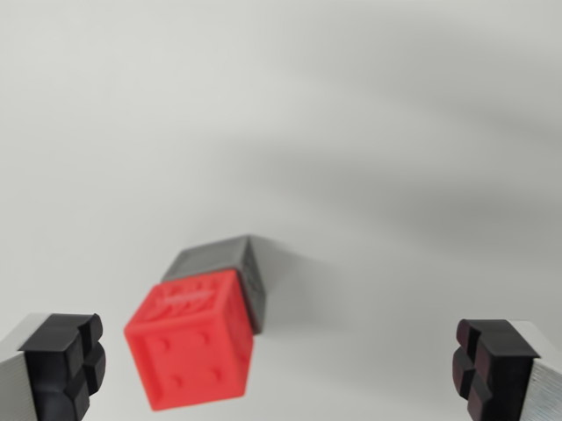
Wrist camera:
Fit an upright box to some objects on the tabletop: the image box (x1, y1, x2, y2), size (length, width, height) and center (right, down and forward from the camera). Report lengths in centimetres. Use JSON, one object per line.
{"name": "gray cube", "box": [162, 236, 265, 334], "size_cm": [7.1, 3.9, 5.4], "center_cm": [-3.5, 3.9, 30.9]}

